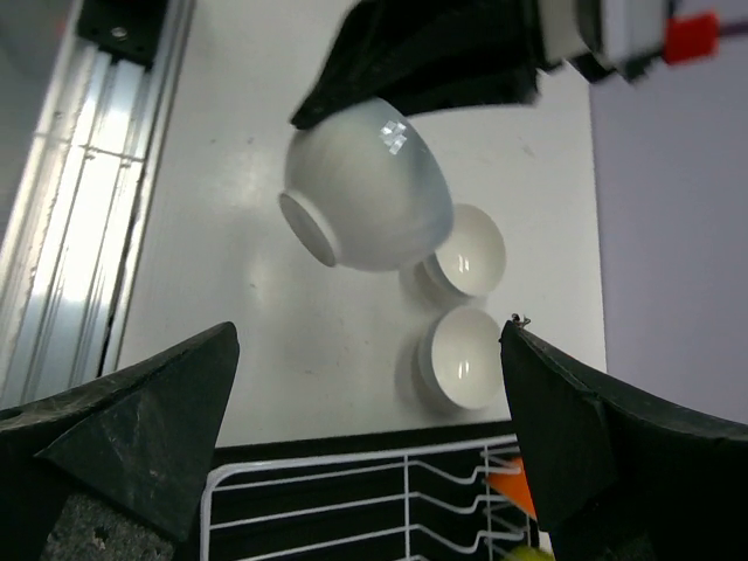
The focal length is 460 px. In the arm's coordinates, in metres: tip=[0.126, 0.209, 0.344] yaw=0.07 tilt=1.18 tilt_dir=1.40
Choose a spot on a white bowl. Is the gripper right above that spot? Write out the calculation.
White bowl: at (365, 199)
Where the gripper would land: (205, 369)
Gap right in the picture ≈ 0.030 m
Gap up in the picture ≈ 0.077 m
Picture right, in the arm's axes = (cos(yaw), sin(yaw)) = (cos(0.07), sin(0.07)) = (0.998, 0.070)
Picture up, in the arm's axes = (-sin(yaw), cos(yaw)) = (-0.070, 0.998)
Move = gap right × picture right + gap up × picture up = 0.030 × (0.998, 0.070) + 0.077 × (-0.070, 0.998) = (0.025, 0.079) m
Goal = tip + move = (0.126, 0.209) + (0.025, 0.079) = (0.151, 0.288) m
Length of the move = √(0.025² + 0.079²) = 0.083 m
Lined up (within 0.02 m)? 0.083 ≥ 0.02, so no
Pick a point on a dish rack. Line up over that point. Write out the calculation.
Dish rack: at (422, 503)
Where the gripper would land: (205, 369)
Gap right in the picture ≈ 0.213 m
Gap up in the picture ≈ -0.130 m
Picture right, in the arm's axes = (cos(yaw), sin(yaw)) = (cos(0.07), sin(0.07)) = (0.998, 0.070)
Picture up, in the arm's axes = (-sin(yaw), cos(yaw)) = (-0.070, 0.998)
Move = gap right × picture right + gap up × picture up = 0.213 × (0.998, 0.070) + (-0.130) × (-0.070, 0.998) = (0.222, -0.115) m
Goal = tip + move = (0.126, 0.209) + (0.222, -0.115) = (0.348, 0.094) m
Length of the move = √(0.222² + (-0.115)²) = 0.250 m
Already lined up (within 0.02 m)? 0.250 ≥ 0.02, so no
